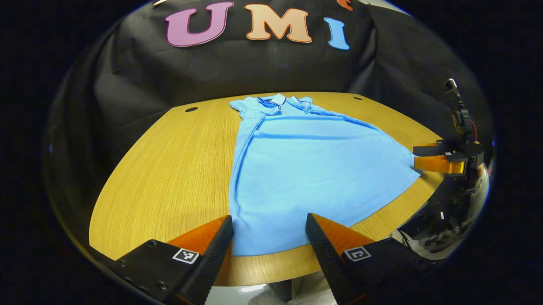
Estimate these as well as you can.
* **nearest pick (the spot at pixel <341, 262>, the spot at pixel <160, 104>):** The spot at pixel <341, 262>.
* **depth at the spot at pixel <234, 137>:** 0.32 m.
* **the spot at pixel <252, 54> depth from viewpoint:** 0.55 m.
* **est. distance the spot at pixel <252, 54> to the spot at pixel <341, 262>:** 0.77 m.
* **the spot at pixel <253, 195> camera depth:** 0.18 m.
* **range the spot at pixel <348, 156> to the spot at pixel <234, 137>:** 0.23 m.
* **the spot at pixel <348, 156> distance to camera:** 0.24 m.
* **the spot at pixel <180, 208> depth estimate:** 0.16 m.
